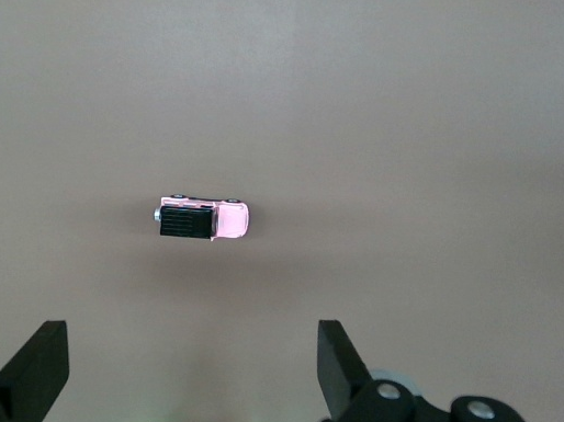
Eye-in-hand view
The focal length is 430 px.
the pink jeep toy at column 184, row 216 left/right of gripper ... Left
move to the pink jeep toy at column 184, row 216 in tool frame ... Left: 3.9 cm, down: 3.8 cm, forward: 41.1 cm
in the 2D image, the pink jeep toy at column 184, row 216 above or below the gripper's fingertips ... Above
